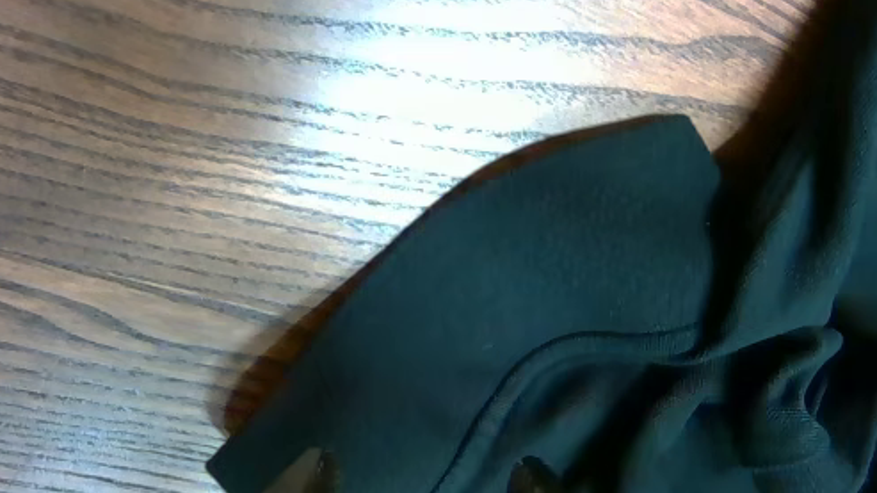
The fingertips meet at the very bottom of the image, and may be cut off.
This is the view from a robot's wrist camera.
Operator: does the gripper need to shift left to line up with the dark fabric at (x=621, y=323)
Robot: no
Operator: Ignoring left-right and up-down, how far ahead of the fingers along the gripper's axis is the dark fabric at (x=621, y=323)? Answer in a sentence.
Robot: Depth-wise, along the approach, the dark fabric at (x=621, y=323) lies in front of the fingers by 0.07 m.
